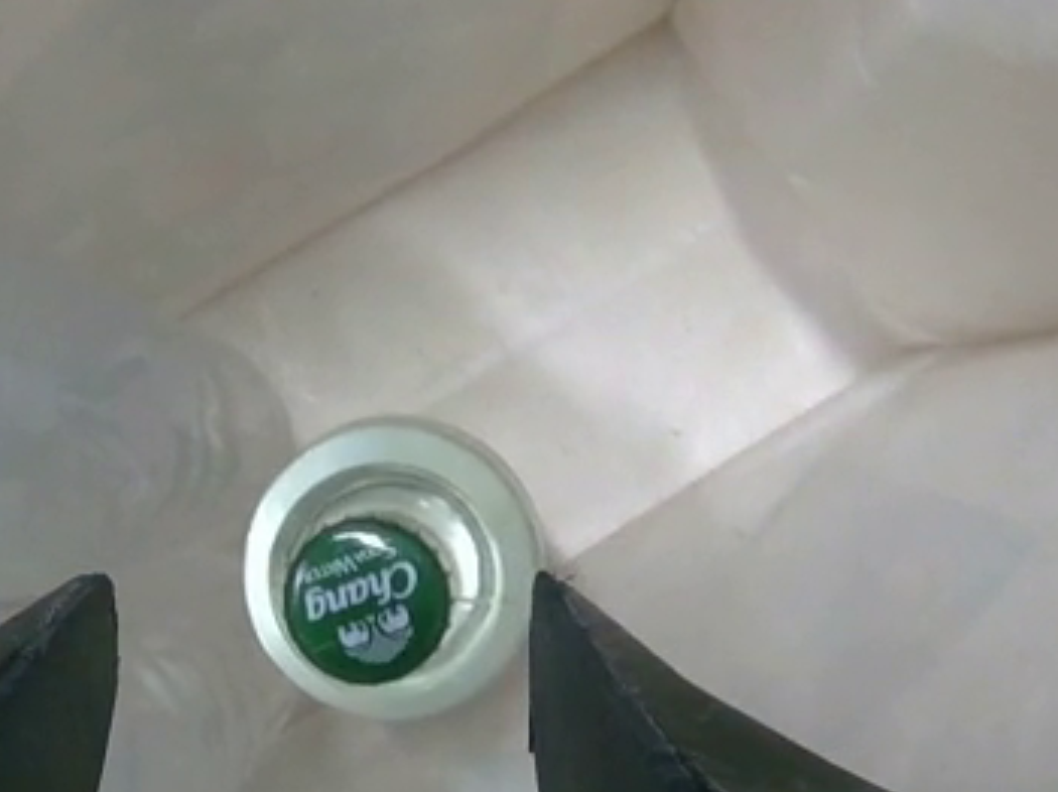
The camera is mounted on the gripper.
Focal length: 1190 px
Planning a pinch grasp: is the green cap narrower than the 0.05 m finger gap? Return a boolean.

True

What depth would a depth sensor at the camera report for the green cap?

Close to 0.190 m.

